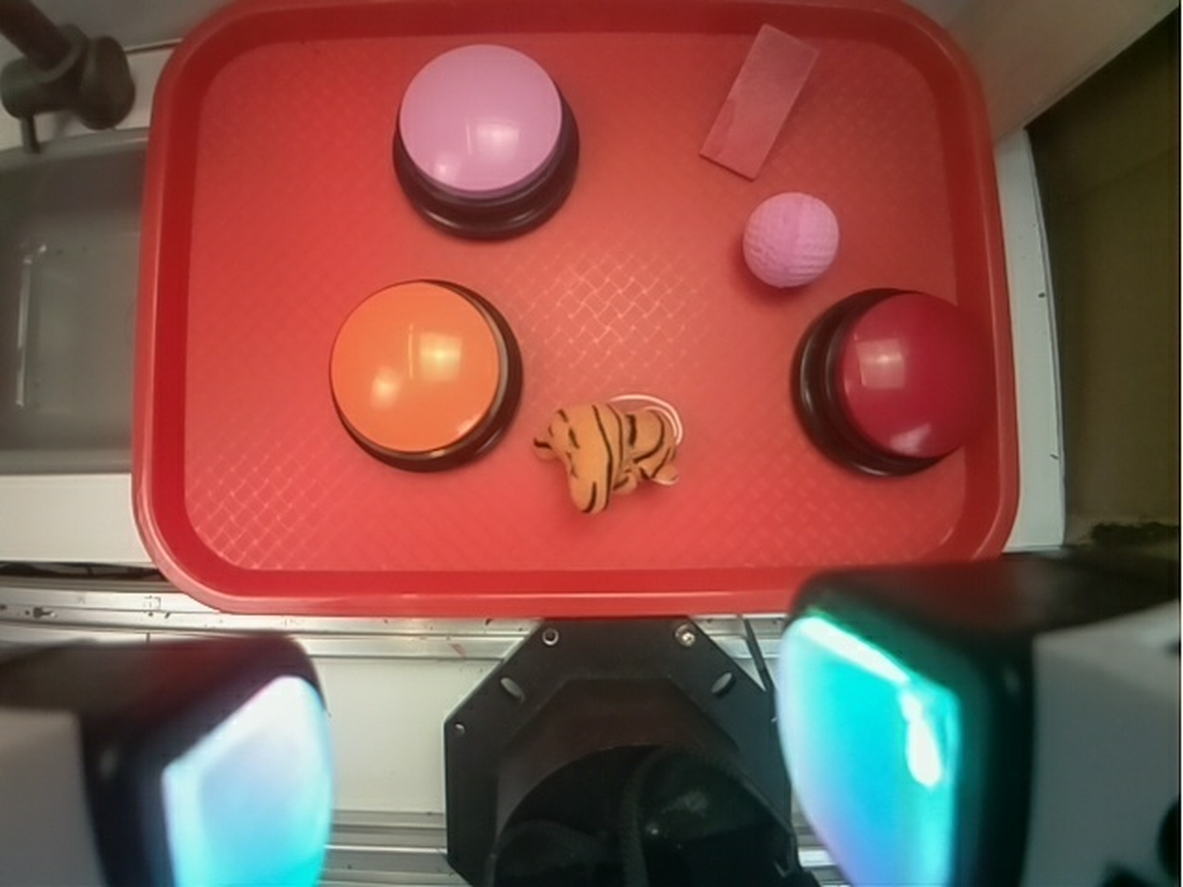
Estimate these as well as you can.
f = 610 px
The red-topped button at pixel (908, 372) and the wedge at pixel (762, 102) sit about 14.4 cm from each other.
The physical width of the wedge comes out to 3.0 cm.
The wedge has a depth from the camera of 28.1 cm.
The object referred to as the wedge is roughly 6.6 cm long.
The red-topped button is at a depth of 25.5 cm.
